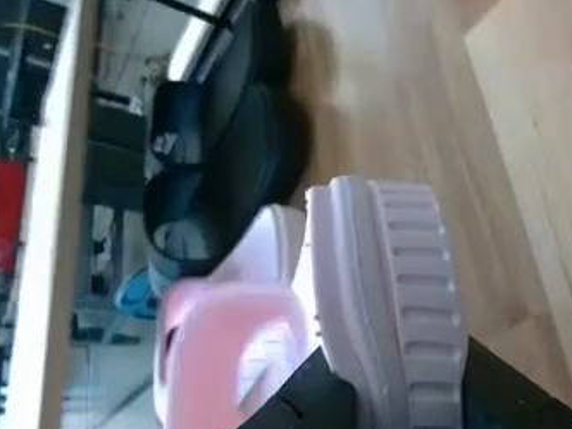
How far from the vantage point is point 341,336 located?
8.1cm

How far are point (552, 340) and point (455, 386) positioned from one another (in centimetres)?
15.1

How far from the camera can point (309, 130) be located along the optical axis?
16.62 inches

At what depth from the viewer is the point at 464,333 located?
0.081 m

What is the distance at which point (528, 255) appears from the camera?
22.3 centimetres

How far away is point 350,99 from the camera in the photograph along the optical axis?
0.377 m

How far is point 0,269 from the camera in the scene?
11.316ft

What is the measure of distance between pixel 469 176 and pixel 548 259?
6.4cm

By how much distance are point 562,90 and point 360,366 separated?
19.1cm

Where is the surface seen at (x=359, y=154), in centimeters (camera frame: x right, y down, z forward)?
(4.7, -3.8, 35.6)

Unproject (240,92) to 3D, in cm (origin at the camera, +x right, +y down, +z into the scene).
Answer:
(-3.5, -9.7, 46.1)

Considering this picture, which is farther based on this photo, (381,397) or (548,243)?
(548,243)

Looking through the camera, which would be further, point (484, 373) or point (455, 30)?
point (455, 30)

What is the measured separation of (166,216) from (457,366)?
46.7 cm

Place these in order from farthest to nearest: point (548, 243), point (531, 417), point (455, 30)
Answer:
point (455, 30) > point (548, 243) > point (531, 417)

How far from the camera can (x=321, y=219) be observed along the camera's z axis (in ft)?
0.321

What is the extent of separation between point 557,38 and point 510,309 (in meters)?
0.116

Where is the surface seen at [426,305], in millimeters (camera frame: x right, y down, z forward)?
(22, 14, 83)

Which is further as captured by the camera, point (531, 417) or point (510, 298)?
point (510, 298)

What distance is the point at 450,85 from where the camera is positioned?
28.7cm

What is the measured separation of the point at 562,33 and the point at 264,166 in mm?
216

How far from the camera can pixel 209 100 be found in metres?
0.536

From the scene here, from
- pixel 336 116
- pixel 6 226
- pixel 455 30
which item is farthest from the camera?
pixel 6 226
